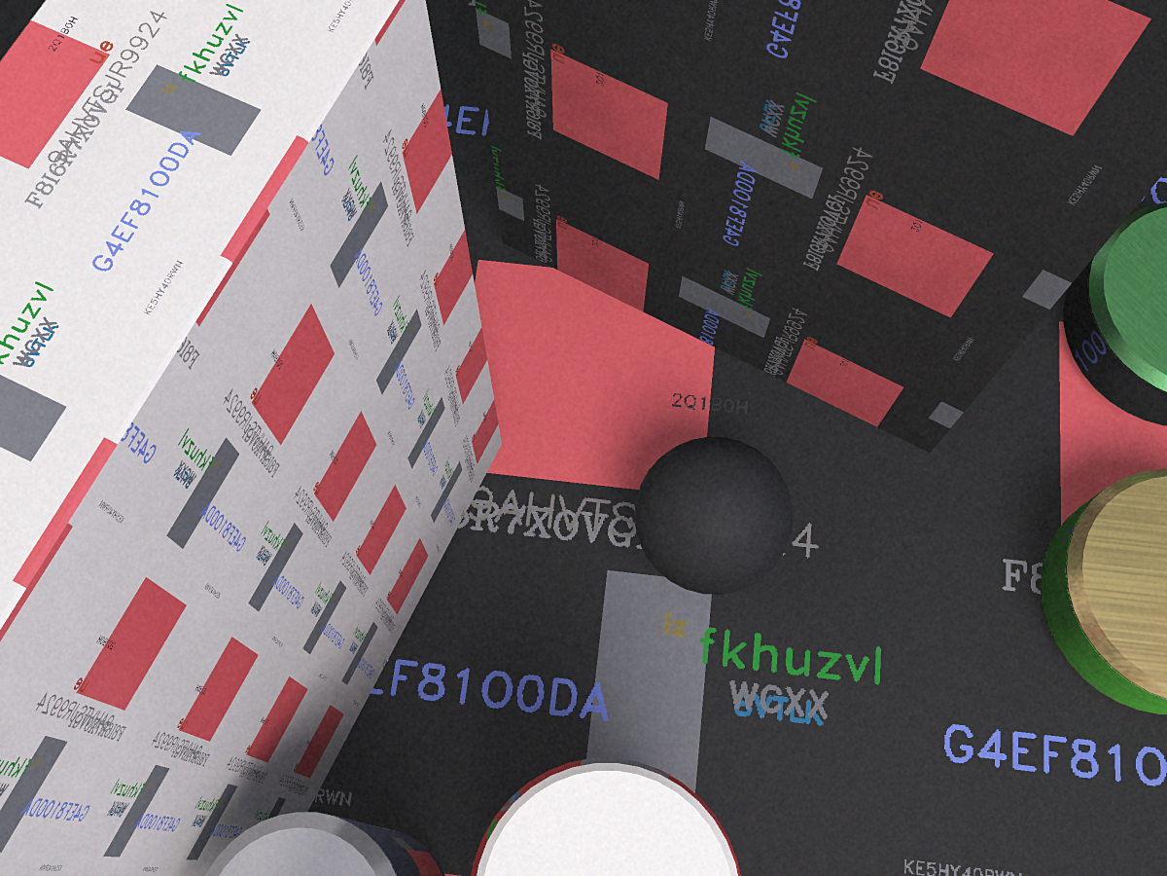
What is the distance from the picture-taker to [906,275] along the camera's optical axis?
390 mm

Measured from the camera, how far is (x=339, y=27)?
22.9 cm

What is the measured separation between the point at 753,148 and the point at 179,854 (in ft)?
0.825

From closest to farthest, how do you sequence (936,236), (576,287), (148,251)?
(148,251) < (936,236) < (576,287)

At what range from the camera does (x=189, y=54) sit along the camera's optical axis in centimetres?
22.7

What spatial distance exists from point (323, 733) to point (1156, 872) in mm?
294

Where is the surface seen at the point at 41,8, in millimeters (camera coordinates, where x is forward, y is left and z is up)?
(230, 99, 78)

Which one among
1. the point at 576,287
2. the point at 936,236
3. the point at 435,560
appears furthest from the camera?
the point at 576,287

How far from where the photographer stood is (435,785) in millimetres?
451

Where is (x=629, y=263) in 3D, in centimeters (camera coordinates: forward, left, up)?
(47.9, -1.8, 6.6)

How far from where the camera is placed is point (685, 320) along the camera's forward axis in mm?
499

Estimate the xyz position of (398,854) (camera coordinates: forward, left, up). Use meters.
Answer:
(0.346, 0.051, -0.114)

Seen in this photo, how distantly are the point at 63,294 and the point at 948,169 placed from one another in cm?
22.7

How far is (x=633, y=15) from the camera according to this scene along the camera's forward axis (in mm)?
345

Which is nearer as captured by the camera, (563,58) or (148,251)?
(148,251)

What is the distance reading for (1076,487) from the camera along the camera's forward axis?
48.9 cm

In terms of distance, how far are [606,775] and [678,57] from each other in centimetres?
19.4

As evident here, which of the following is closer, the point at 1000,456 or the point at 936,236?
the point at 936,236

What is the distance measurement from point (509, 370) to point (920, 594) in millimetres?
181

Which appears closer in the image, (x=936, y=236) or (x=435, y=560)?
(x=936, y=236)

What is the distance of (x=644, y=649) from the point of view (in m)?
0.468

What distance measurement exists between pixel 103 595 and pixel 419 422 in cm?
15.4

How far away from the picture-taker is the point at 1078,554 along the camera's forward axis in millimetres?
446
